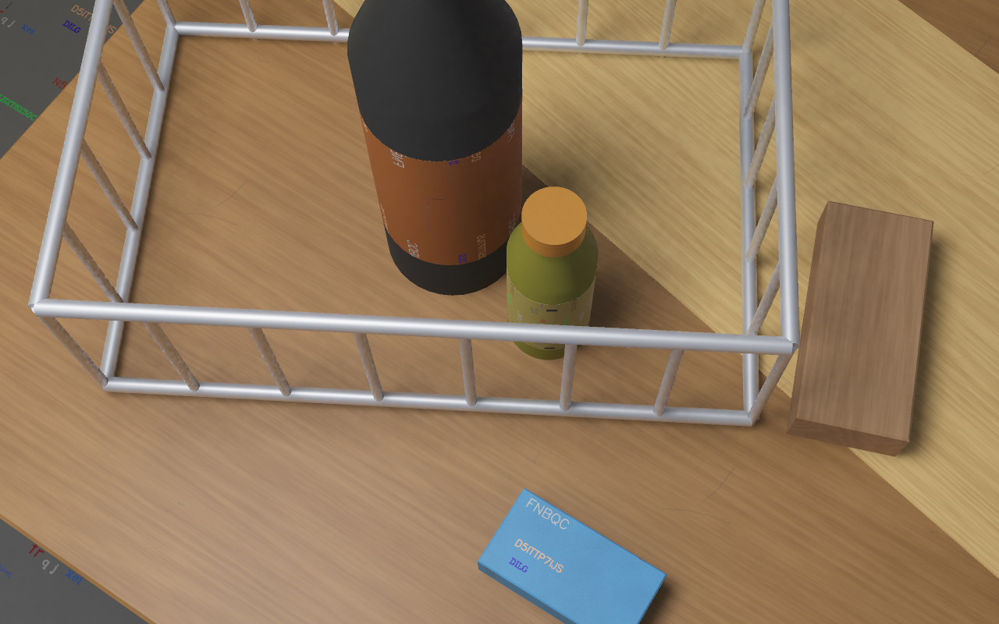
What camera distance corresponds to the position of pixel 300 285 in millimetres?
715

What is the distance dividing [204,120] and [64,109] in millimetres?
85

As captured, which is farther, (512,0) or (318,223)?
(512,0)

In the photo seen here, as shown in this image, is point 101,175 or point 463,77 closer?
point 463,77

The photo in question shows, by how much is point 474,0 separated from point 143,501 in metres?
0.325

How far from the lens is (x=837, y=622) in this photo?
2.097ft

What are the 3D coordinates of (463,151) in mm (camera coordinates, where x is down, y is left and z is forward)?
(-71, 16, 567)

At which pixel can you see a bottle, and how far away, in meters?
(551,267), 0.599 meters

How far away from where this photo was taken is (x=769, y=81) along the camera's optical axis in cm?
76.1

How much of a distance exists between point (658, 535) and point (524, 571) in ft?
0.249

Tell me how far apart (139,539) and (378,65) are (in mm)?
289

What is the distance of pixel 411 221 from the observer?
2.083ft

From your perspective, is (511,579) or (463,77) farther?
(511,579)

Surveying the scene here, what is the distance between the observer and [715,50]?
75.9 cm

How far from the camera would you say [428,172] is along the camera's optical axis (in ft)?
1.909

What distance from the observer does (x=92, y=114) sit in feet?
2.492

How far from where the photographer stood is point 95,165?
64.9cm

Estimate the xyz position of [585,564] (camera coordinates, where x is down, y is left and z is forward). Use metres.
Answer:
(0.125, -0.043, 0.630)
